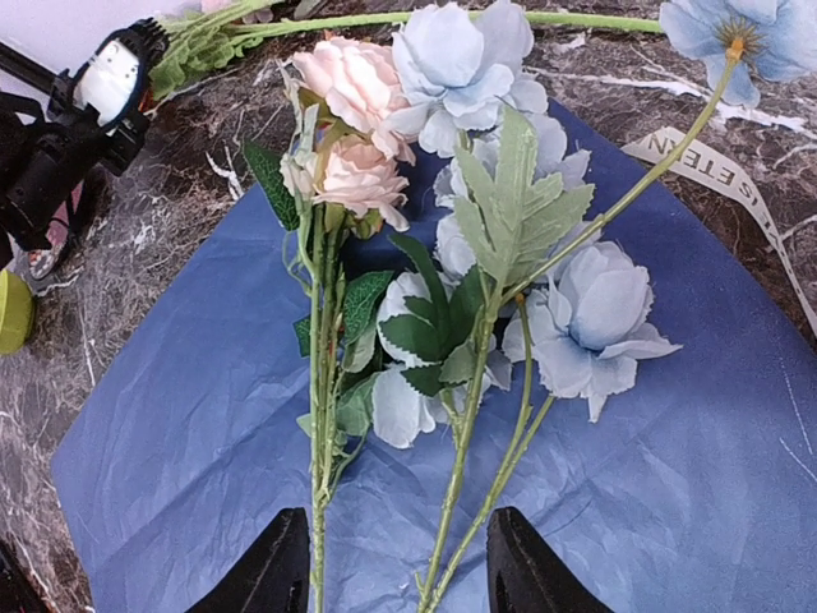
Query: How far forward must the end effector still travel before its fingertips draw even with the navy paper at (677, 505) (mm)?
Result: 38
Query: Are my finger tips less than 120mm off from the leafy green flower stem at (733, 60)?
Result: no
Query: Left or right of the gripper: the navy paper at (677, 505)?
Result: right
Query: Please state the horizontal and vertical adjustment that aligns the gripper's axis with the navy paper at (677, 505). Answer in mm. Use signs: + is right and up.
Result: +123, -57
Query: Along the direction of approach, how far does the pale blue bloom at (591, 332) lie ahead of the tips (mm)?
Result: 71
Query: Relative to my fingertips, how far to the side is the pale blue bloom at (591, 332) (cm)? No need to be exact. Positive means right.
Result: +7
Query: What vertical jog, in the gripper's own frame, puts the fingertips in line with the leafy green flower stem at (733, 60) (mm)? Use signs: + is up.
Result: +115
